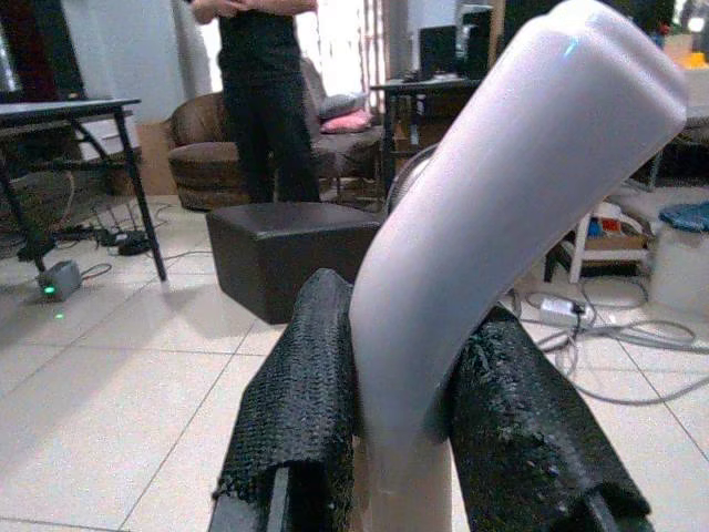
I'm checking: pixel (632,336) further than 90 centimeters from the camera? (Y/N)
Y
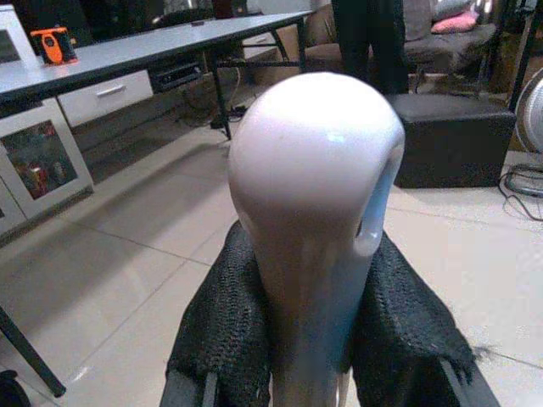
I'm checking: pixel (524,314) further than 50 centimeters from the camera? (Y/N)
Y
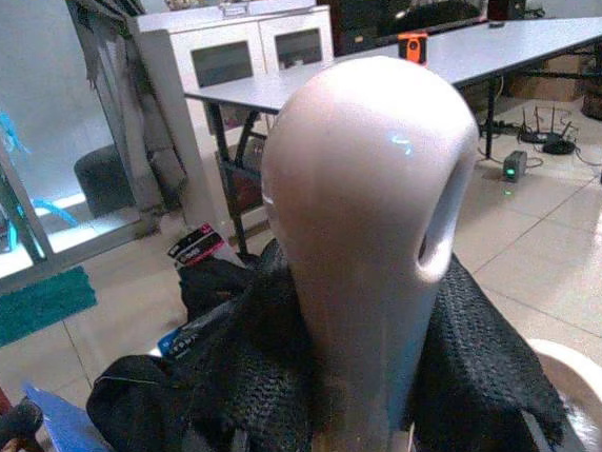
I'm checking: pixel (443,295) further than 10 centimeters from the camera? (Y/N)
N
